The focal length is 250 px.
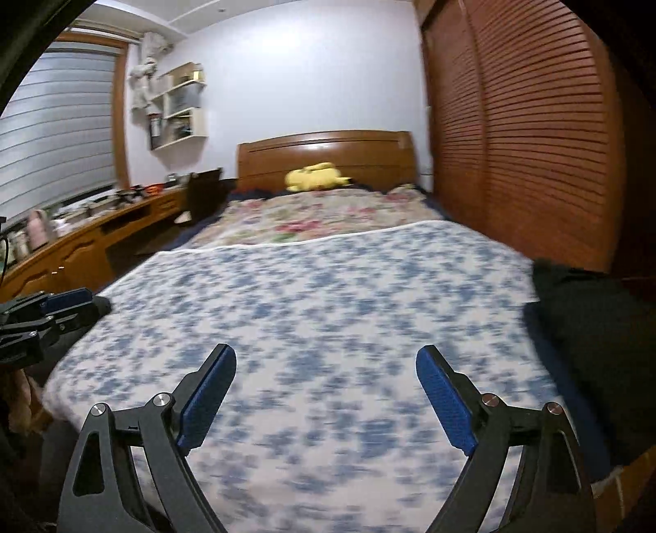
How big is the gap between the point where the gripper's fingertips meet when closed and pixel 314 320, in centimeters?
38.4

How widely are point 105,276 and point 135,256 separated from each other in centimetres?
29.2

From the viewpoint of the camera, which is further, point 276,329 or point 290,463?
point 276,329

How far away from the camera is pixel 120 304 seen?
0.62 metres

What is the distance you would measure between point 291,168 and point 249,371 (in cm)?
179.2

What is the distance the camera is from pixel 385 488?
8.11 inches

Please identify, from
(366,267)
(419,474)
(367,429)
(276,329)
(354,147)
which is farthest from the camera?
(354,147)

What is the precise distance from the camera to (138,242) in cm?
145.2

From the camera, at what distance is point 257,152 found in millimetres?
1844

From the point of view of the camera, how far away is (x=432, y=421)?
27.5 cm

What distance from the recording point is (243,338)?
471mm

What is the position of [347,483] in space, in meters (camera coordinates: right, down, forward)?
(0.024, 0.226, 0.218)

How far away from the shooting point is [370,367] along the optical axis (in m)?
0.38

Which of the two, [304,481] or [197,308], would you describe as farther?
[197,308]

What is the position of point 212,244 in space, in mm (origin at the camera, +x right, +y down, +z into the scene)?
(-512, -165, 1068)

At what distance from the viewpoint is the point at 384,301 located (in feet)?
1.75

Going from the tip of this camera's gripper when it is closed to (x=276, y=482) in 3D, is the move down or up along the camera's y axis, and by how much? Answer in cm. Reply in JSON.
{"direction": "down", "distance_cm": 19.5}

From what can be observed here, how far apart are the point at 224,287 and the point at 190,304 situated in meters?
0.11

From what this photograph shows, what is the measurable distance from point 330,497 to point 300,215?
1339 mm

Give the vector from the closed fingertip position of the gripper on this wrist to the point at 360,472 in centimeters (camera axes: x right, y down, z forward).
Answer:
(3.9, 18.2, 10.0)

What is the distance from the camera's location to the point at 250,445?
268 millimetres

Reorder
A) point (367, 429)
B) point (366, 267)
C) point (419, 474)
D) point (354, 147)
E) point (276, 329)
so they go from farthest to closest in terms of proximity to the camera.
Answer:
point (354, 147) > point (366, 267) > point (276, 329) > point (367, 429) > point (419, 474)

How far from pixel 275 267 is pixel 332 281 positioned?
0.692 ft

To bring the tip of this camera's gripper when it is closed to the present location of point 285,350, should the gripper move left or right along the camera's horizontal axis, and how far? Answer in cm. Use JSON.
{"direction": "left", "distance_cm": 7.1}

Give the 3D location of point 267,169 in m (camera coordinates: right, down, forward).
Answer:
(-0.460, -0.884, 1.872)

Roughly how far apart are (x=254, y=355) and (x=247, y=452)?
0.19 meters
